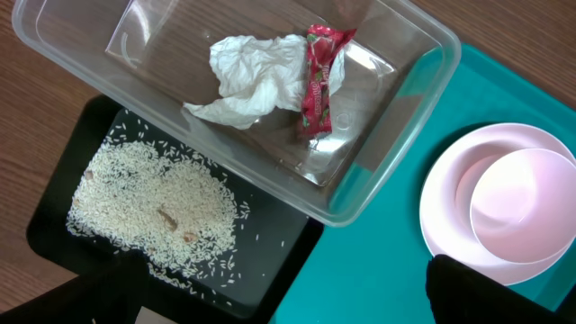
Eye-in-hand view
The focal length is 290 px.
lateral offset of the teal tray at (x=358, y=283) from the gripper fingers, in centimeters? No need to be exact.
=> Right: 8 cm
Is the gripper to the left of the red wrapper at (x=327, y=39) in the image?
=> Yes
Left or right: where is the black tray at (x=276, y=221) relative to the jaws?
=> Left
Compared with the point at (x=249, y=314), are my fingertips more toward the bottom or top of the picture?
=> Top
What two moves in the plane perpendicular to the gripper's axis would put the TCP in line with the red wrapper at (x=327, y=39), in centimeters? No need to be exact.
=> Right: 4 cm; up: 5 cm
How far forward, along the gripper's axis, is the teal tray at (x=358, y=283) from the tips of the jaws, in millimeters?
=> 182 mm
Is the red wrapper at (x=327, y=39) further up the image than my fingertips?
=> Yes
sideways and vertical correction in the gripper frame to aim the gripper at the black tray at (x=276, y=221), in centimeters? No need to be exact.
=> Left: 1 cm; down: 14 cm
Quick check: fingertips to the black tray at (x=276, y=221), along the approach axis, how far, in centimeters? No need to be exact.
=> 21 cm
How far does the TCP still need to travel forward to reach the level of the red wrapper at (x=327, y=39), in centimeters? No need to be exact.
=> 25 cm
